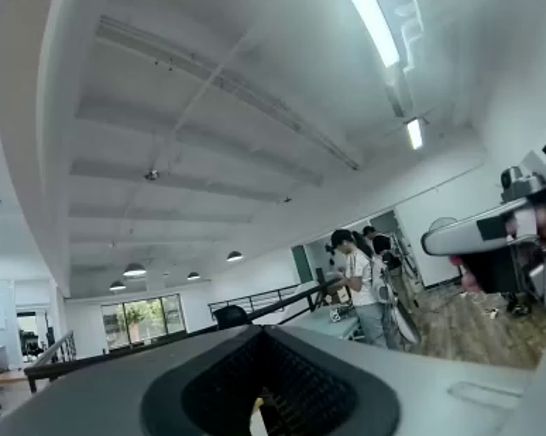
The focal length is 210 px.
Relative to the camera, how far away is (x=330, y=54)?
2.01 meters

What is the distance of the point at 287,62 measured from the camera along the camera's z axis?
203.6 cm

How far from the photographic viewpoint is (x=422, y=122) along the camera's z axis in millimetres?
2972

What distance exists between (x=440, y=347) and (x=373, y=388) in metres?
2.89

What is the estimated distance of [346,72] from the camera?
7.432ft

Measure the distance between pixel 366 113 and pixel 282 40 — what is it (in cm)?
179.9

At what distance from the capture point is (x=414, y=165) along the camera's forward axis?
3.79 metres

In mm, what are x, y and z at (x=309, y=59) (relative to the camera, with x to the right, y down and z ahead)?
(410, -1748, 2045)

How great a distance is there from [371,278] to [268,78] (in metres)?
2.34

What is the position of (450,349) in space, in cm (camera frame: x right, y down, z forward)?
(191.3, 138.0, 166.1)

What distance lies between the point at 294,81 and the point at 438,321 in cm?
376.3

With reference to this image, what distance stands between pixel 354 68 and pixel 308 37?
0.75 metres

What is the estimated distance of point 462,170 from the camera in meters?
3.35

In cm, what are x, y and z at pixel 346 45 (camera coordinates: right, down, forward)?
(80.4, -188.4, 191.4)

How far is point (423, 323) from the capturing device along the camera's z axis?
257.1cm

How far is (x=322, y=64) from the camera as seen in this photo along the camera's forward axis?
2.12 meters

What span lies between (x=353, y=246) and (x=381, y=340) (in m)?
0.90

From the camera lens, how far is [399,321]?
1.63 m

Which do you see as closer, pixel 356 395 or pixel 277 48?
pixel 356 395
